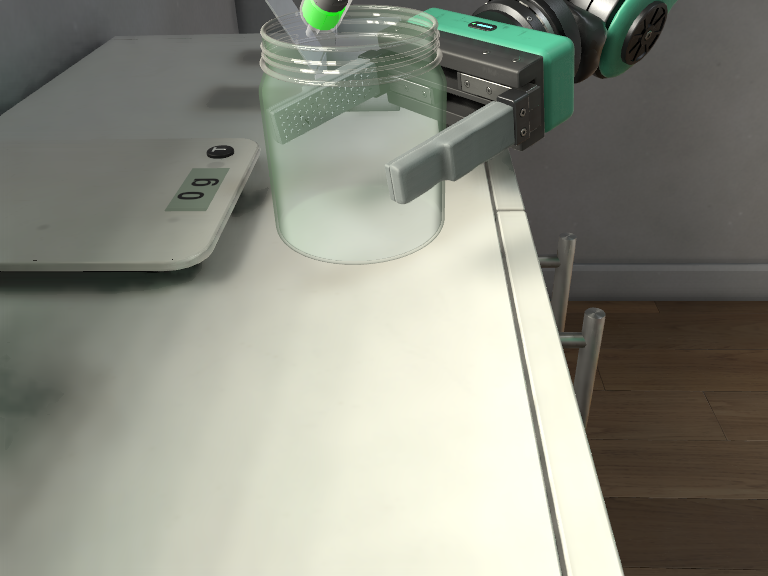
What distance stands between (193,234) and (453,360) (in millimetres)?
159

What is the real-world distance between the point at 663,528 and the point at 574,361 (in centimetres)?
44.7

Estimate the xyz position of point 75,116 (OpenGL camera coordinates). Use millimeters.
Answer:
(-258, 143, -598)

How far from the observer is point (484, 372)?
1.000ft

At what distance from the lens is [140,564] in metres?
0.229

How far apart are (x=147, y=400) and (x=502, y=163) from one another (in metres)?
0.300

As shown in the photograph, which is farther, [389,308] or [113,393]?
[389,308]

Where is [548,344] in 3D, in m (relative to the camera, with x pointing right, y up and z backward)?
(0.074, -0.025, -0.323)

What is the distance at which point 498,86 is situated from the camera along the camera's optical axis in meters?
0.372

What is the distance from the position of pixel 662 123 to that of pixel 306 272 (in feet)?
4.448

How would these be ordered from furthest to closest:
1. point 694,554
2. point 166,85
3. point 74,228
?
1. point 694,554
2. point 166,85
3. point 74,228

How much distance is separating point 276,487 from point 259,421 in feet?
0.117

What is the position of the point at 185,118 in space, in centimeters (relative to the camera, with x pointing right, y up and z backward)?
(-16.3, 13.9, -58.6)

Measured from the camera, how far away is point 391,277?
37.1 cm

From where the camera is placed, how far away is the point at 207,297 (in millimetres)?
360

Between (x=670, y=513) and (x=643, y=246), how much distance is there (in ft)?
2.247

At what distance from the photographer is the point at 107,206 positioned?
0.410 meters

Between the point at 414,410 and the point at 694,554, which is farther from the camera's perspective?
the point at 694,554

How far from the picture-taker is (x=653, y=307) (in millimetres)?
1730

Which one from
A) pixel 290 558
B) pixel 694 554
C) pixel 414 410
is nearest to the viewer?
pixel 290 558

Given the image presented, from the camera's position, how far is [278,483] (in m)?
0.256

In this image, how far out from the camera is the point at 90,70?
2.341ft

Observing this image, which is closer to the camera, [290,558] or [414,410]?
[290,558]
